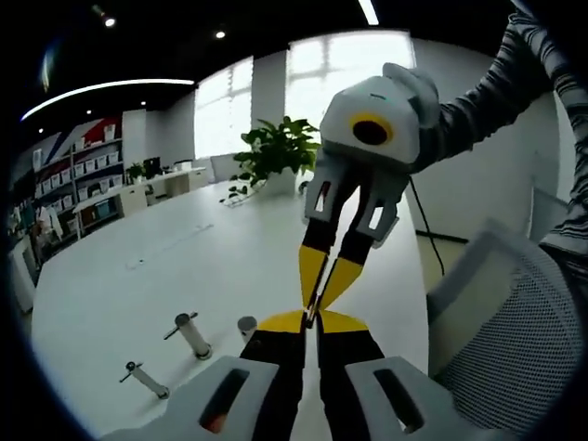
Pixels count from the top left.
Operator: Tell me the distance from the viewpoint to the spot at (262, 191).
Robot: about 92.5 cm
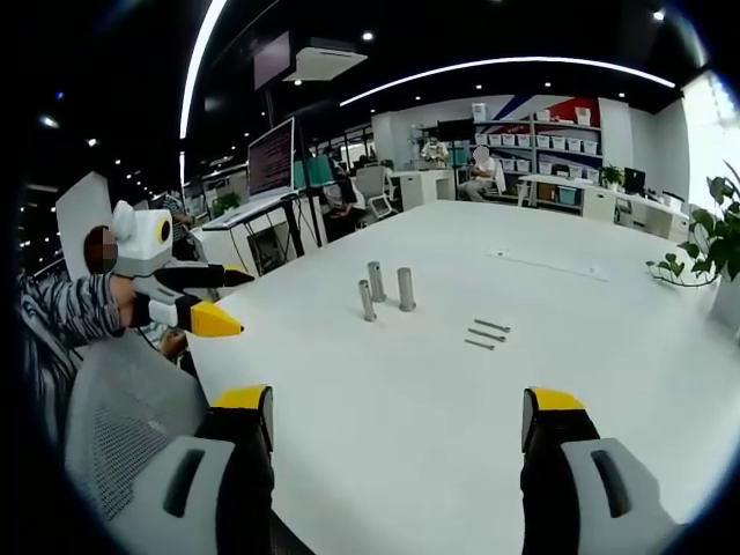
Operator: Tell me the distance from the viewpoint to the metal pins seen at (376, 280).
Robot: about 38.9 cm
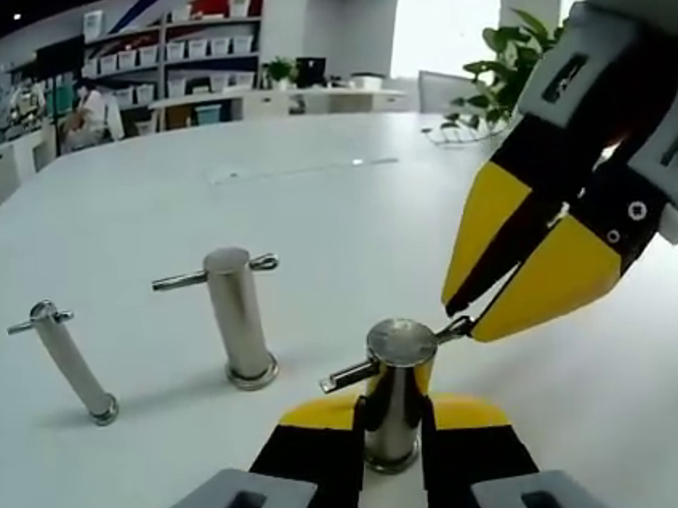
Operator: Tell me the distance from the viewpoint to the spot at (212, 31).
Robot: about 411.2 cm
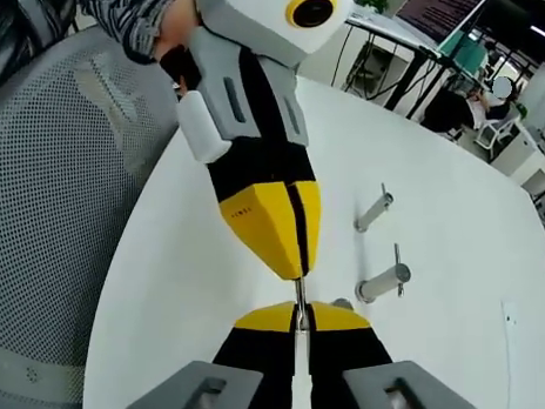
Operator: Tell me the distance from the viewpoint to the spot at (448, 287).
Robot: about 26.8 cm
